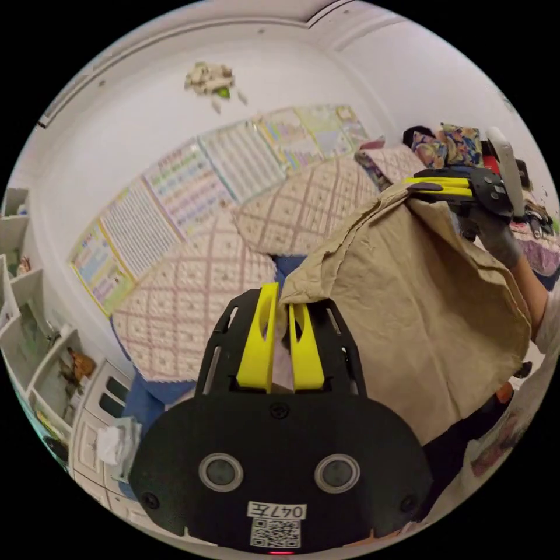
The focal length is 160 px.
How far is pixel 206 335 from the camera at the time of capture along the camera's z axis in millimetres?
668

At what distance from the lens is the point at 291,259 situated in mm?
747
